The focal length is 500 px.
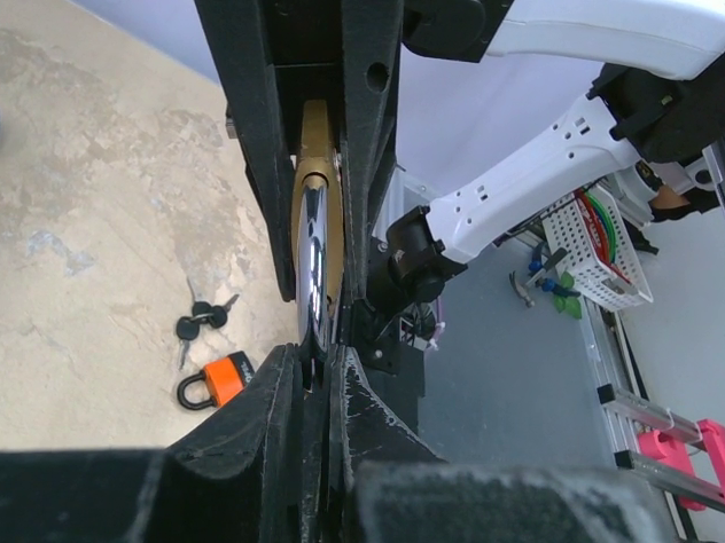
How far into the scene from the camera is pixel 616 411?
2.739 feet

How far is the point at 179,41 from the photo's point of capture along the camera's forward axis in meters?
0.686

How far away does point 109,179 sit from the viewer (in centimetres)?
50.6

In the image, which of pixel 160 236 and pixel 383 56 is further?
pixel 160 236

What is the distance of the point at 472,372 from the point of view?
2.241 feet

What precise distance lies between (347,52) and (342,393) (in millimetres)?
121

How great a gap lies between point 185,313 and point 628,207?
1266 millimetres

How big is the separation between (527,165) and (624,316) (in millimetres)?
2634

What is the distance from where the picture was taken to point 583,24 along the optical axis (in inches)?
12.30

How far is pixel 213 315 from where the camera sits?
0.491 meters

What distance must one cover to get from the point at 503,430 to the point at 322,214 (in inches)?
23.24

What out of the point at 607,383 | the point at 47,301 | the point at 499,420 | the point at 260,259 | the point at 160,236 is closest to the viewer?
the point at 47,301

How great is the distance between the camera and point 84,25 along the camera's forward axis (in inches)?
23.44

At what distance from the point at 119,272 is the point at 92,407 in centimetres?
13.3

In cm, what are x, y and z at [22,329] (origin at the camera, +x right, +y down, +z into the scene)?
(-27.6, 4.7, 38.7)

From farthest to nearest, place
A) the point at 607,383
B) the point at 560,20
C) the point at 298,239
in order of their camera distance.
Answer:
the point at 607,383 > the point at 560,20 > the point at 298,239

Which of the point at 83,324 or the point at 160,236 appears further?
the point at 160,236

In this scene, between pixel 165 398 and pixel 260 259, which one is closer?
pixel 165 398

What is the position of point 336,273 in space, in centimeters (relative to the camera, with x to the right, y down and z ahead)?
(-0.9, 0.1, 17.1)

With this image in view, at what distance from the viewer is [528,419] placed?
27.61 inches

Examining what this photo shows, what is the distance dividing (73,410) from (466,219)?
15.51 inches

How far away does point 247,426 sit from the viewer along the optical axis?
83 millimetres

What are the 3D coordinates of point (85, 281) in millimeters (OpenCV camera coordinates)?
(-253, 9, 439)
